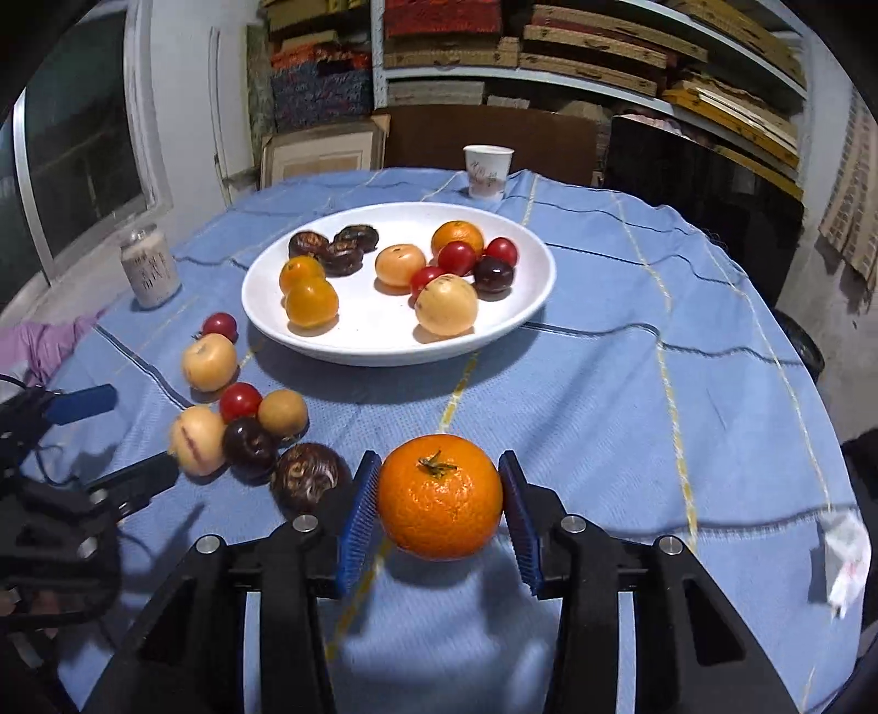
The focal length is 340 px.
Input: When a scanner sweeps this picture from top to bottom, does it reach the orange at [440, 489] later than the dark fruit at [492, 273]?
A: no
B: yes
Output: B
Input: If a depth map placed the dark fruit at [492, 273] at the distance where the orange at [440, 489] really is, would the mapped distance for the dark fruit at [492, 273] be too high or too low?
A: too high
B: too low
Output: B
